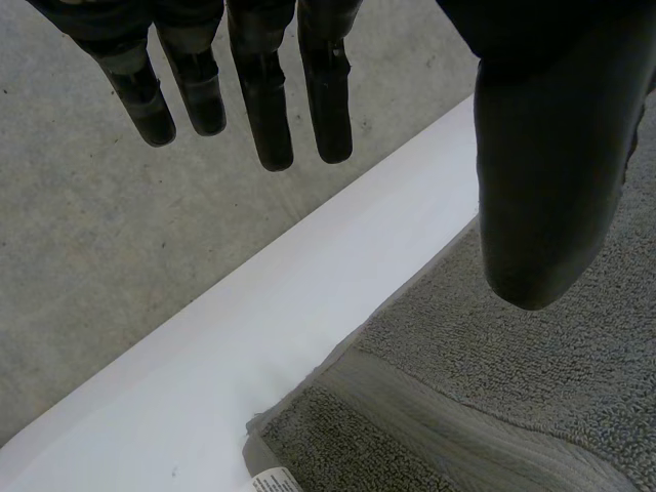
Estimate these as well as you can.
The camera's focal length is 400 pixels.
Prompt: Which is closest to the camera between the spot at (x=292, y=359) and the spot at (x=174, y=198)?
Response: spot at (x=292, y=359)

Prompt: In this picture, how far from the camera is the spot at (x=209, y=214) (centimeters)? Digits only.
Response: 64.9

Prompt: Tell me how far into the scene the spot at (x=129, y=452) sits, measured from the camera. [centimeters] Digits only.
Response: 33.6

